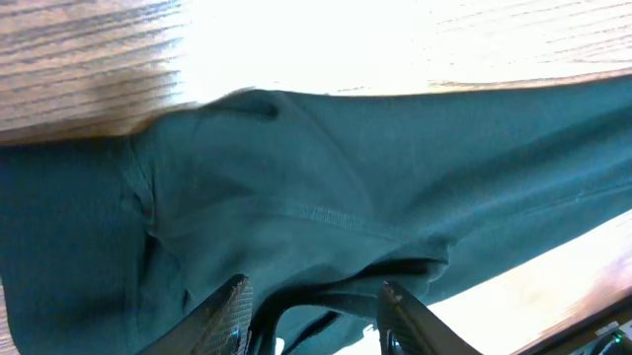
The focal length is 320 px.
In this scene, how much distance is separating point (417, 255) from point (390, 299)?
0.619 ft

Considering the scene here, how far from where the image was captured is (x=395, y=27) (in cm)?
18.8

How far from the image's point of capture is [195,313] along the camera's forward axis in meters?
0.07

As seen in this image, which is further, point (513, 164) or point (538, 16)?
point (513, 164)

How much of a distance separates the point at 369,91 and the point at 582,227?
12.06 inches

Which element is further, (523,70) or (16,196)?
(523,70)

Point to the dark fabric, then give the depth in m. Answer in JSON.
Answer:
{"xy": [295, 169], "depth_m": 0.194}

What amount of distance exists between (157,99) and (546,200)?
33.1 cm

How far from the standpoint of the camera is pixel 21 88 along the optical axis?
136 mm

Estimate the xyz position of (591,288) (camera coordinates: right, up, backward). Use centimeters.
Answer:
(36.9, -14.8, -42.8)

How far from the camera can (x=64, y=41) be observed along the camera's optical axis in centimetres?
13.5

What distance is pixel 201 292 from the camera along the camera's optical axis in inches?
7.68

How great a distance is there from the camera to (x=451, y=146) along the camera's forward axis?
0.784ft

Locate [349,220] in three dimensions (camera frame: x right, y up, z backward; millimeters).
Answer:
(22, -29, -221)

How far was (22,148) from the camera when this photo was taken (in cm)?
14.3

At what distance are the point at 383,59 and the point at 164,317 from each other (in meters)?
0.21

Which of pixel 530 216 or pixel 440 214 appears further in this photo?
pixel 530 216

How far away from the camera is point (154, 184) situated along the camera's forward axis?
0.17 metres
